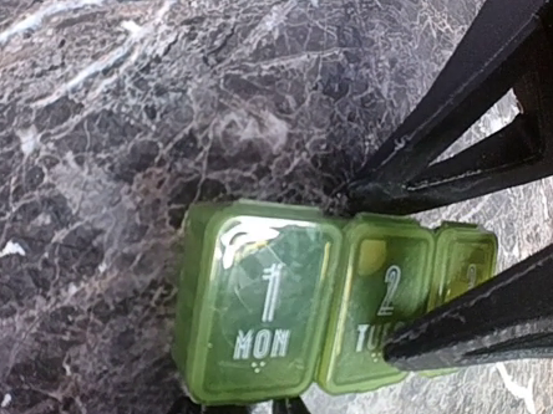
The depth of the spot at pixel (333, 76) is 0.127 m.
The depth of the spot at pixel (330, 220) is 0.086 m.
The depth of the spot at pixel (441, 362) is 0.087 m.
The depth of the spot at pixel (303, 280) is 0.083 m.
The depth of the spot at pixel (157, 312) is 0.096 m.
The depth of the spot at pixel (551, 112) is 0.101 m.
